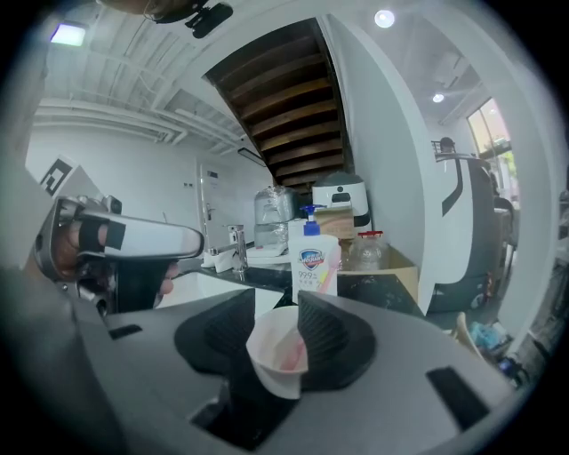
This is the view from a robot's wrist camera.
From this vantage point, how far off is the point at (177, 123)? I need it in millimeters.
Approximately 1402 millimeters
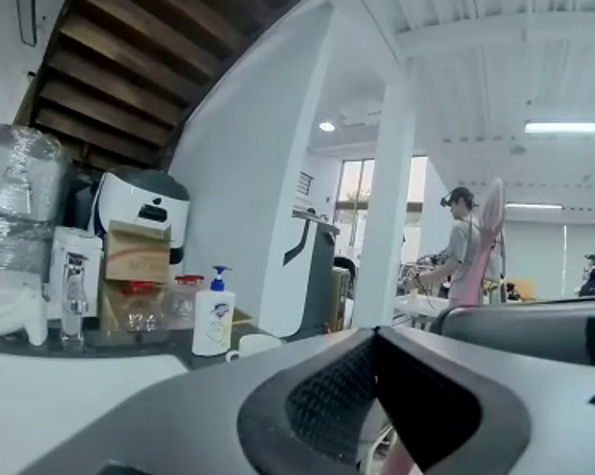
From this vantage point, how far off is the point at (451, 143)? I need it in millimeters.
Approximately 2746 millimeters
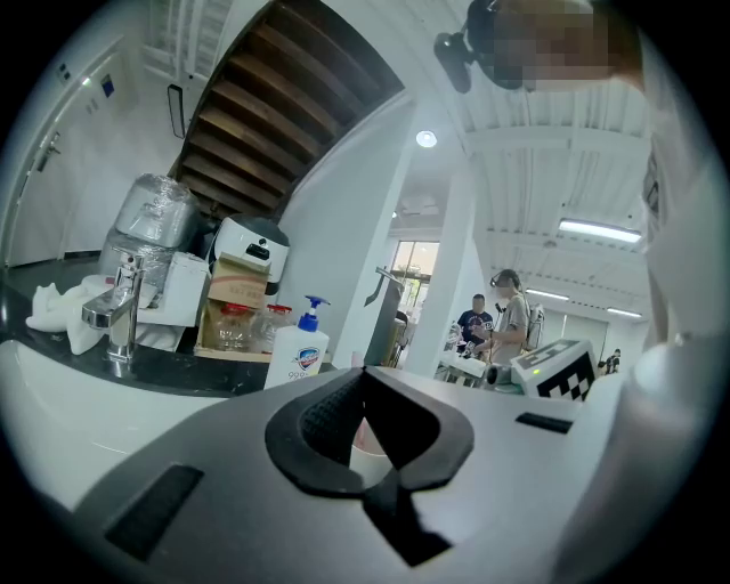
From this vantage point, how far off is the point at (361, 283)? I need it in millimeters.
Approximately 828 millimeters
